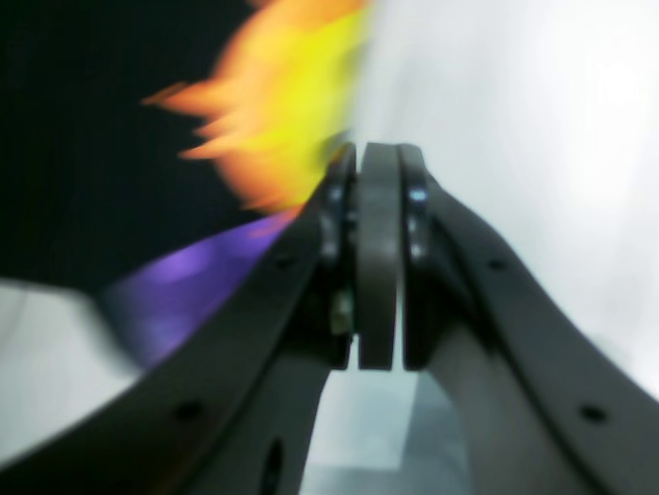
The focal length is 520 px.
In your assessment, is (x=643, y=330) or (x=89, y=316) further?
(x=89, y=316)

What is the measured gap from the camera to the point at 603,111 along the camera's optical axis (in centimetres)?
16.5

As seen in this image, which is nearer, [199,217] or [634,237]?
[634,237]

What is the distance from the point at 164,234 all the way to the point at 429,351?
0.184 metres

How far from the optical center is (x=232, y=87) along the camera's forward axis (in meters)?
0.233

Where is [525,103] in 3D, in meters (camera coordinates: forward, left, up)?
(0.177, -0.070, 0.052)

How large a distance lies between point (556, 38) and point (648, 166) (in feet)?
0.180

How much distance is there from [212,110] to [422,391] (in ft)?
0.499

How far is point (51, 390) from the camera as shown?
0.293 metres

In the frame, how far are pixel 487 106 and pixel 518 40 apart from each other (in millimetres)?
26

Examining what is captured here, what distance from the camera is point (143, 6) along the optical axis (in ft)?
0.842

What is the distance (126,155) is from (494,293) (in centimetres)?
23.1

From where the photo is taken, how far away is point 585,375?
0.199 ft

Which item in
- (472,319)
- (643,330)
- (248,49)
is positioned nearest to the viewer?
(472,319)

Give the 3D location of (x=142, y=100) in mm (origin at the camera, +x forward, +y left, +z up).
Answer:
(258, 89, 71)

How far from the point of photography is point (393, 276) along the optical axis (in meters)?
0.092

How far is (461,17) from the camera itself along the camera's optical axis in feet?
0.611

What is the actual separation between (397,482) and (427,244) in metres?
0.147

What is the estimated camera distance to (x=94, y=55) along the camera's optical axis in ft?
0.893

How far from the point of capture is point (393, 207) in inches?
3.76

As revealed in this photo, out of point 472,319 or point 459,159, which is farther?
point 459,159

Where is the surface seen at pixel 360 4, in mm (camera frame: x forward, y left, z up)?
(205, -13, 98)

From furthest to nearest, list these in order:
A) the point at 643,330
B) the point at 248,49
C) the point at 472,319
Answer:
the point at 248,49, the point at 643,330, the point at 472,319
